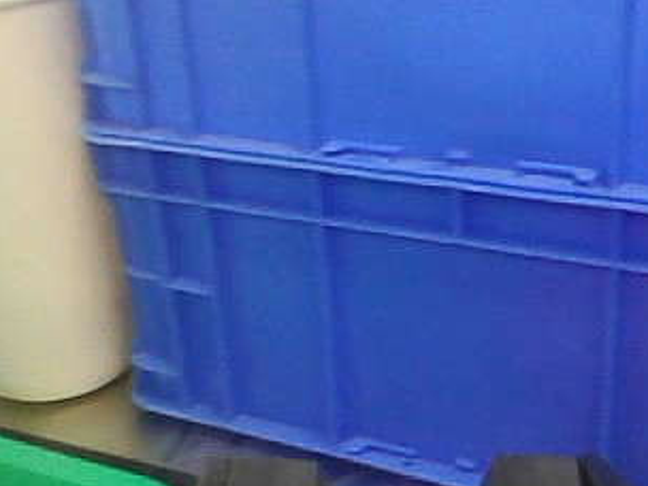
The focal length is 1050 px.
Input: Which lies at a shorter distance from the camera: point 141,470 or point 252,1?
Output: point 252,1
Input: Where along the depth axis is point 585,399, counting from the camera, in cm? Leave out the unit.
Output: 45.8
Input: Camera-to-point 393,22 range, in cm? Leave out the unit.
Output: 43.4
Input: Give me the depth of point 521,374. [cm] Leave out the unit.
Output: 46.9
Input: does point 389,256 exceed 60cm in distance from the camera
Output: no
